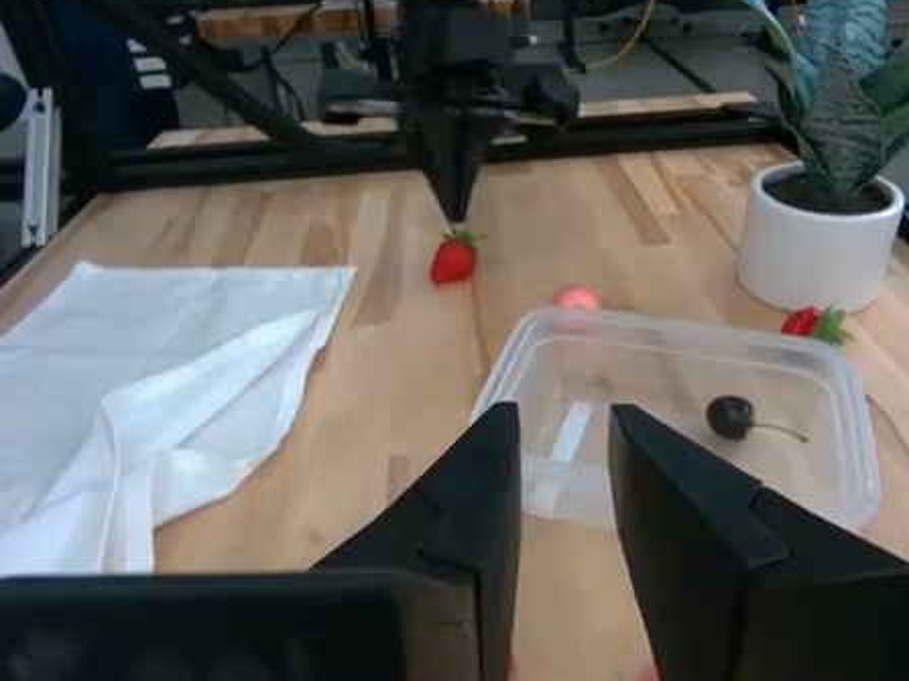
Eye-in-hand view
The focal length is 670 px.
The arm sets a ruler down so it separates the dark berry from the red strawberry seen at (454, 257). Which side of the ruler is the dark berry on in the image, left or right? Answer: right
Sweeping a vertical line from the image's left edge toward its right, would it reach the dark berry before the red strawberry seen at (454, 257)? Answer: no
